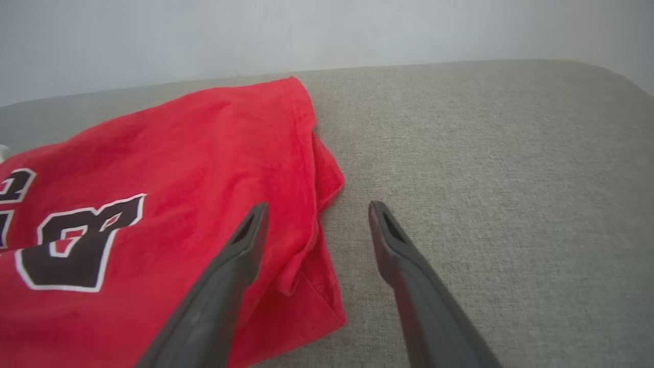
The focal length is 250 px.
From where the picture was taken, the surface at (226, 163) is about 6 in away.
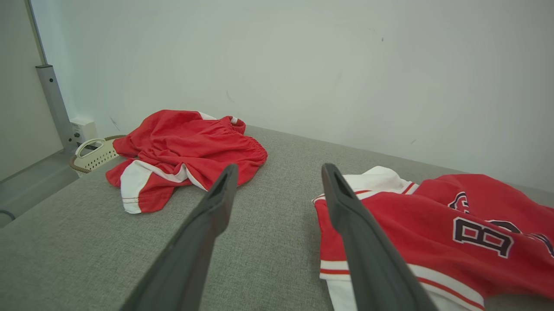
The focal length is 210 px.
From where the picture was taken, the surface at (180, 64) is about 24 in away.
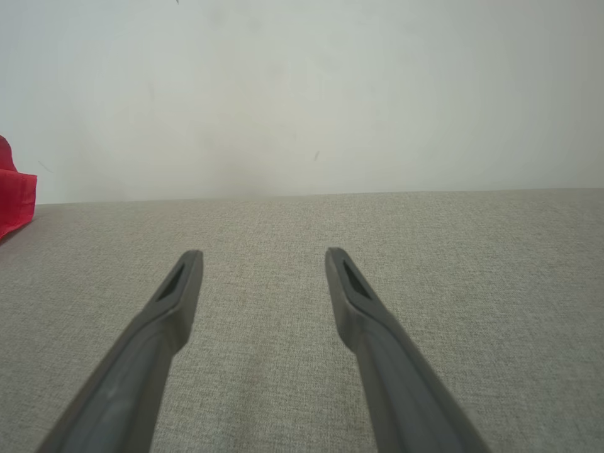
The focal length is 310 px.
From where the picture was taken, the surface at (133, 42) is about 17 in away.
